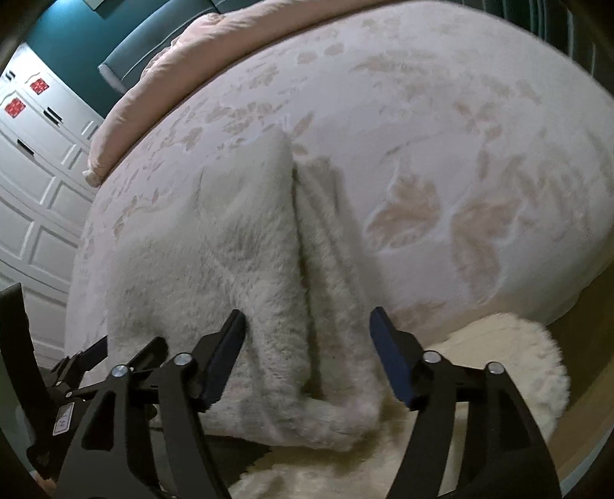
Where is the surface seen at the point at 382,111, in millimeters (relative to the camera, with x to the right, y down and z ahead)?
(86, -158, 227)

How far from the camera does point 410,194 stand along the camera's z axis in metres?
0.175

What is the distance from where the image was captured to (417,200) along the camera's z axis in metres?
0.170

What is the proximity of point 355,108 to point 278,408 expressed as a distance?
29.8 cm

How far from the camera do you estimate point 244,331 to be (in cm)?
11.1

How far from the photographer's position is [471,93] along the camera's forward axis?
0.191 metres

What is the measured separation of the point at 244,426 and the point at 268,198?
0.434 ft

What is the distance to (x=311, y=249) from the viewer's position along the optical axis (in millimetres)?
138

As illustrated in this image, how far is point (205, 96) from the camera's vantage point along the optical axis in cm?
52.0

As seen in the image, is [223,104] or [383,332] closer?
[383,332]

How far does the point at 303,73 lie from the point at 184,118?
36.6cm

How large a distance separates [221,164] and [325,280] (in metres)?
0.135

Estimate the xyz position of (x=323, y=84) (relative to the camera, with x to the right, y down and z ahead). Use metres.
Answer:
(0.025, -0.255, 0.298)

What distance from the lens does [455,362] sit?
11.6 cm

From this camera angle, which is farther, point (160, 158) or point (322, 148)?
point (160, 158)

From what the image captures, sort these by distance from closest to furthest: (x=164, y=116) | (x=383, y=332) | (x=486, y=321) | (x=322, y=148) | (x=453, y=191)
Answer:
(x=383, y=332), (x=486, y=321), (x=453, y=191), (x=322, y=148), (x=164, y=116)

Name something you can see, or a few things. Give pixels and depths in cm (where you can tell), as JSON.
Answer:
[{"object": "sweater", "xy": [230, 250], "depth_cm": 13.8}, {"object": "fluffy cream rug", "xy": [527, 358]}]

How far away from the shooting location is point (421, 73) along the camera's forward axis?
0.236 metres
